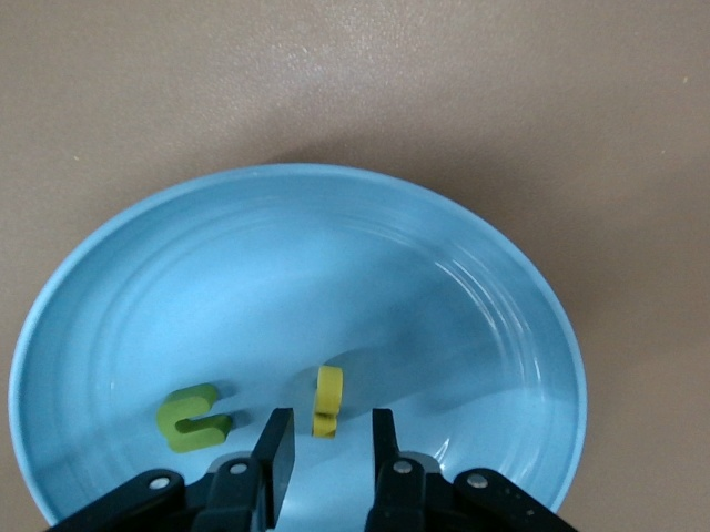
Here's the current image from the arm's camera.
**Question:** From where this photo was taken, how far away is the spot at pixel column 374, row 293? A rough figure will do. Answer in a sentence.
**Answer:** The distance between the lens and the spot at pixel column 374, row 293 is 15 centimeters.

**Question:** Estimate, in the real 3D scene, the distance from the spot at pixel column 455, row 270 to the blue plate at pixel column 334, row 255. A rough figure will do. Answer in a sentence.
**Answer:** The distance from the spot at pixel column 455, row 270 to the blue plate at pixel column 334, row 255 is 4 centimeters.

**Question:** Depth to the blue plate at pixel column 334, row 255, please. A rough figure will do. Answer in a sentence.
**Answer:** The camera is separated from the blue plate at pixel column 334, row 255 by 15 centimeters.

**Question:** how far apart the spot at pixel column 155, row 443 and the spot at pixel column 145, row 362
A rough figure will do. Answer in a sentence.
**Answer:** The vector from the spot at pixel column 155, row 443 to the spot at pixel column 145, row 362 has a length of 4 centimeters.

